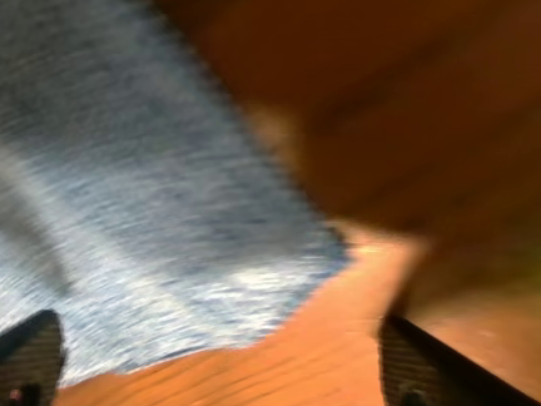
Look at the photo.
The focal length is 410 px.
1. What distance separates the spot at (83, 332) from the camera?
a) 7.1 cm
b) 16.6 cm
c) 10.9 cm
c)
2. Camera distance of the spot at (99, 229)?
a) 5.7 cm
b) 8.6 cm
b)
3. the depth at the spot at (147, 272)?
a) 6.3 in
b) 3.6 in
b)
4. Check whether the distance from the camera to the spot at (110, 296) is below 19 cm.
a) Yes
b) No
a)
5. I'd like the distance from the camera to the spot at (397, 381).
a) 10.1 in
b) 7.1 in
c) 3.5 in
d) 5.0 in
c)
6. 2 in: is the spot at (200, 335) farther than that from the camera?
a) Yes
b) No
a)
